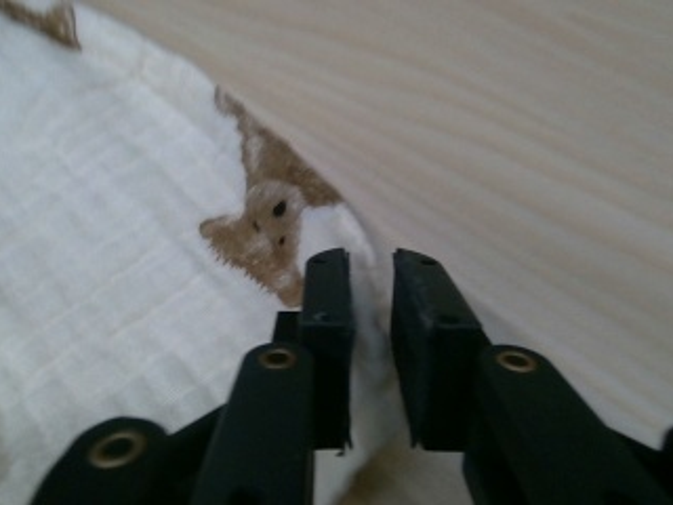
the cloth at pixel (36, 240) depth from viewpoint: 128 millimetres
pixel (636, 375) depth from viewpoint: 118 millimetres
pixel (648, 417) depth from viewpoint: 113 millimetres
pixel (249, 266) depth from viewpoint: 115 millimetres
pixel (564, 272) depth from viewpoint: 131 millimetres
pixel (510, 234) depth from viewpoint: 137 millimetres
